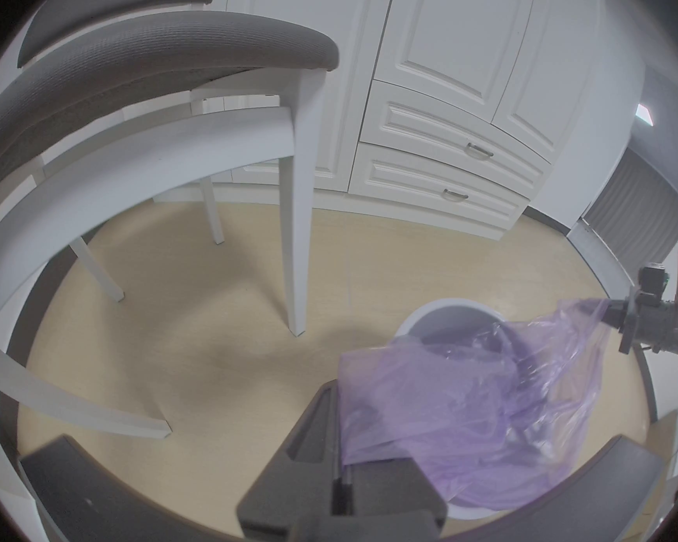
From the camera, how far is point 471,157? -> 21.8 inches.
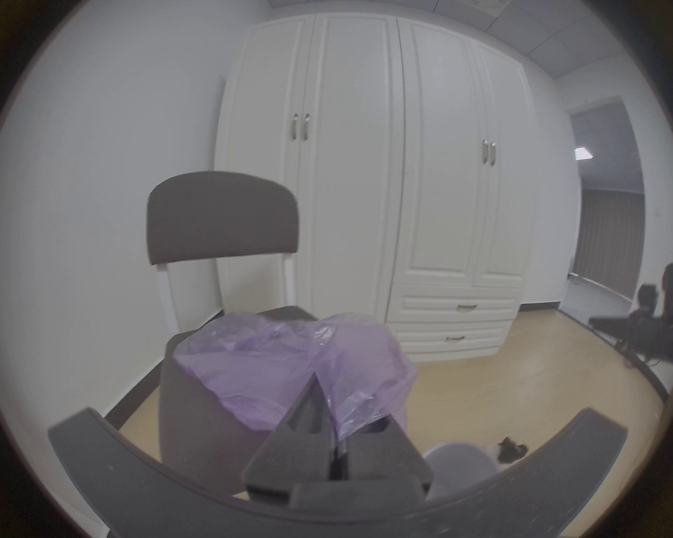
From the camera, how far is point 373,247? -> 27.7 inches.
